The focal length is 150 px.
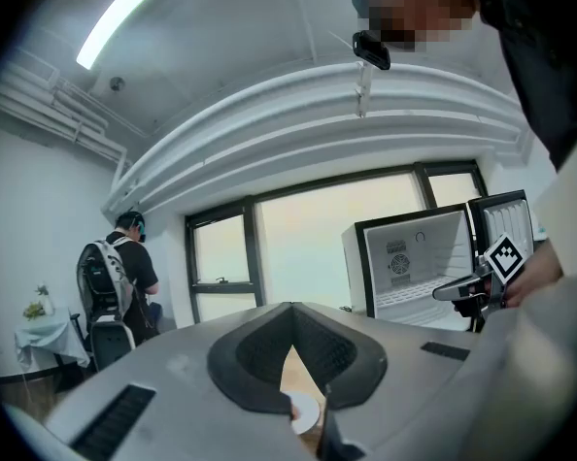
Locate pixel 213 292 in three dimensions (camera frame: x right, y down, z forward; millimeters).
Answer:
(-802, 665, 1396)

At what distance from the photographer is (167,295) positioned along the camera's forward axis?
47.88 inches

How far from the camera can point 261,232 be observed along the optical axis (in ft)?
4.596

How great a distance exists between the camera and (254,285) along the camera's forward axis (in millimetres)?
1272

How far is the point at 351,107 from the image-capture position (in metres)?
0.728

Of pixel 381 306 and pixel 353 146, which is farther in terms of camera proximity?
pixel 353 146

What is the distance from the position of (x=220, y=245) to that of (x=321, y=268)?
1062mm

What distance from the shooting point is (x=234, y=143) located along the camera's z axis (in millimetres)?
933

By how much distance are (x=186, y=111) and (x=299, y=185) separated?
1.538m

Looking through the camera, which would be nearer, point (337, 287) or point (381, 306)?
point (381, 306)

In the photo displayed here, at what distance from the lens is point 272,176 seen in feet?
3.698

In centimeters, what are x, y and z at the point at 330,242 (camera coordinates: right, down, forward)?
(36.1, 10.0, 122.6)

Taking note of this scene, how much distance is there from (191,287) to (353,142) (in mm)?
2154

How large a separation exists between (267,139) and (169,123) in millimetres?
1387

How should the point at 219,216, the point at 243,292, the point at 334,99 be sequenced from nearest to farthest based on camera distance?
the point at 334,99
the point at 243,292
the point at 219,216

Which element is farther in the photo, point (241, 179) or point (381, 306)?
point (241, 179)

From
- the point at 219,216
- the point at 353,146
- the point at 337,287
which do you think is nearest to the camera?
the point at 353,146

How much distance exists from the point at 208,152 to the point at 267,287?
4.133ft

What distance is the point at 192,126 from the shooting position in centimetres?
70.3

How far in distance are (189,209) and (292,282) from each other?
1.356 metres

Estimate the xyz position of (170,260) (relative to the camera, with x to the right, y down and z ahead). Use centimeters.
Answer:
(-125.6, 32.1, 129.9)

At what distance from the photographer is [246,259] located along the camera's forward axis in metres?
1.392

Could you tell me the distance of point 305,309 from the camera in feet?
0.317
